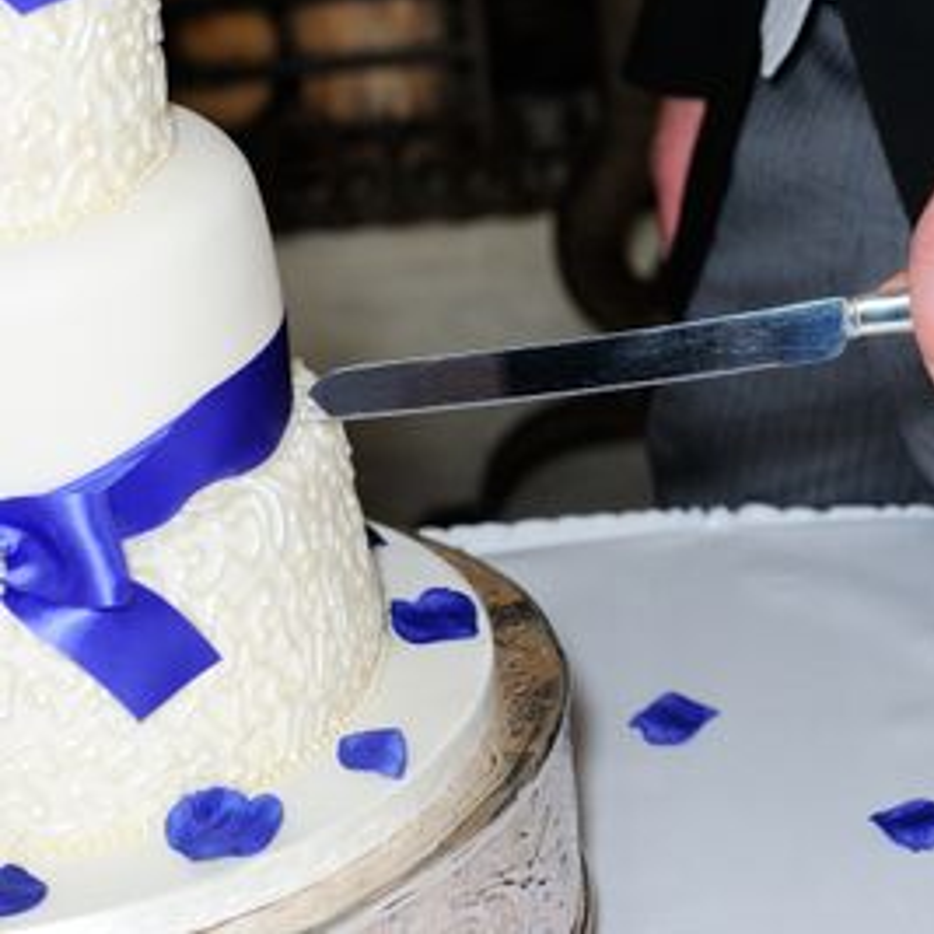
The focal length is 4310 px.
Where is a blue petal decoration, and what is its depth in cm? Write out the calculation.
Pixel: (222, 823)
Opposite edges: (166, 830), (278, 816)
Apparent size = √((278 - 166)² + (830 - 816)²) = 113 px
Real size ≈ 4.0 cm
Depth = focal length × real size / apparent size = 4310 × 4.0 / 113 = 152.6 cm
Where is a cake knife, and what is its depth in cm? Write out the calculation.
Pixel: (613, 358)
Opposite edges: (320, 400), (907, 316)
Apparent size = √((907 - 320)² + (400 - 316)²) = 593 px
Real size ≈ 22.9 cm
Depth = focal length × real size / apparent size = 4310 × 22.9 / 593 = 166.4 cm
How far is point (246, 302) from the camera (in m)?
1.544
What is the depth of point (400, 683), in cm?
162.1
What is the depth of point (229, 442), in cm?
153.7
